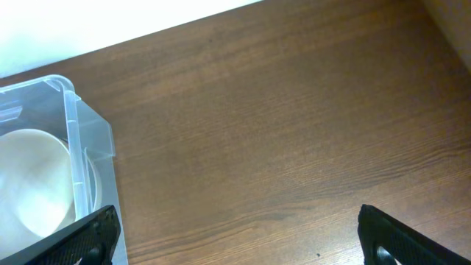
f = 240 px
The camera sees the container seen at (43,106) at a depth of 13.5 in.
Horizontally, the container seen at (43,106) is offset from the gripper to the left.
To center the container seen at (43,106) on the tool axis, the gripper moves 10.9 in to the left and 1.5 in down.
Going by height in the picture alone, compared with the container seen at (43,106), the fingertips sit lower.
